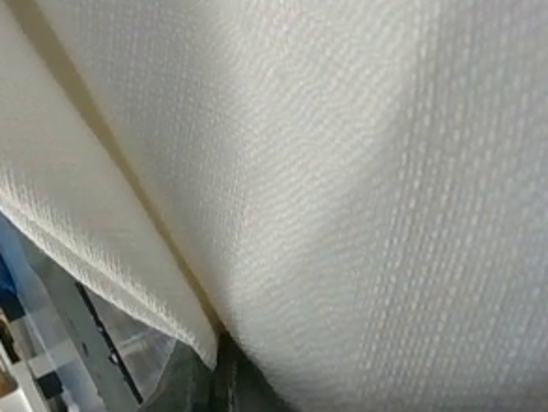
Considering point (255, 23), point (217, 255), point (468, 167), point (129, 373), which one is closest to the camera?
point (468, 167)

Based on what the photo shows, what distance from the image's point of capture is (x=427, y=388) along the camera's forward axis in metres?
0.082

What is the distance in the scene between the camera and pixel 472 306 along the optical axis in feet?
0.236

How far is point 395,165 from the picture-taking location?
0.239ft

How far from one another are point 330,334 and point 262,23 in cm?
3.9

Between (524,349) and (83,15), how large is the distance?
0.081 metres

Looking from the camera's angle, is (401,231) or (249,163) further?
(249,163)

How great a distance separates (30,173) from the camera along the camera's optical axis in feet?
0.387

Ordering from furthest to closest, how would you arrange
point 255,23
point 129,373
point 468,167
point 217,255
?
point 129,373 → point 217,255 → point 255,23 → point 468,167

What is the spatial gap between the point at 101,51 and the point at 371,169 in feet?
0.187

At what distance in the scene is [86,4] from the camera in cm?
11.2

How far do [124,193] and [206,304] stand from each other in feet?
0.078

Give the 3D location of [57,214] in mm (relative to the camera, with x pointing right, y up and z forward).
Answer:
(-35, -1, 117)

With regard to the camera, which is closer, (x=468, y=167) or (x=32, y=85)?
(x=468, y=167)

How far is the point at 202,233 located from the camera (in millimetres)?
118

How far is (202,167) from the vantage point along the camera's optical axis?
112 millimetres

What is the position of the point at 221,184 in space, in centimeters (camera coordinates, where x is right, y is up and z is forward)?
(-0.8, 0.3, 11.0)

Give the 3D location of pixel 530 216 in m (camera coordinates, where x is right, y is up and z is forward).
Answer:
(0.021, -0.001, 0.062)

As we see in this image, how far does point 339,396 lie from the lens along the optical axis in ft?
0.309

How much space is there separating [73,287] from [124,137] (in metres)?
0.281

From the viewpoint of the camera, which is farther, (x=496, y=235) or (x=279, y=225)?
(x=279, y=225)

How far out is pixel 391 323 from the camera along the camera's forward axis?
3.22 inches
